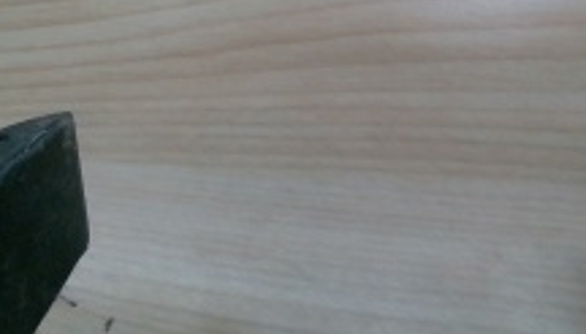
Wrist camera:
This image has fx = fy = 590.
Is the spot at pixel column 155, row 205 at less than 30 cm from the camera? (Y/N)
Y
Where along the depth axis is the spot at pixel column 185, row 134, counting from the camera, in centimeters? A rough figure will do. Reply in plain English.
14 cm from the camera.
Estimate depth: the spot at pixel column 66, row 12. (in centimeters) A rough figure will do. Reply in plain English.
Roughly 17 cm.
